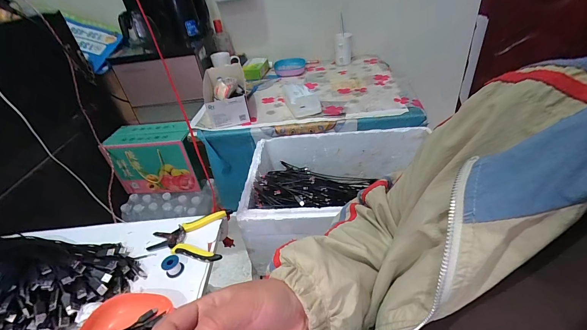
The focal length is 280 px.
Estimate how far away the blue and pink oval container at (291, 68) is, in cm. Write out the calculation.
Edges: (273, 68), (305, 66)
Actual span parallel to the image plane: about 14.2 cm
Apparent span = sqrt((305 - 273)^2 + (68 - 66)^2) = 32 px
Depth = focal length * actual span / apparent span = 280 * 14.2 / 32 = 124.2 cm
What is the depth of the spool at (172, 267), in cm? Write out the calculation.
Edges: (166, 256), (177, 276)
Actual span parallel to the image plane: about 4.0 cm
Apparent span = sqrt((177 - 166)^2 + (276 - 256)^2) = 23 px
Depth = focal length * actual span / apparent span = 280 * 4.0 / 23 = 48.7 cm
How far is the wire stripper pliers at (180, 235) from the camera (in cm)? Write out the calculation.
Edges: (146, 249), (233, 211)
Actual span parallel to the image plane: about 18.7 cm
Apparent span = sqrt((233 - 146)^2 + (249 - 211)^2) = 95 px
Depth = focal length * actual span / apparent span = 280 * 18.7 / 95 = 55.1 cm
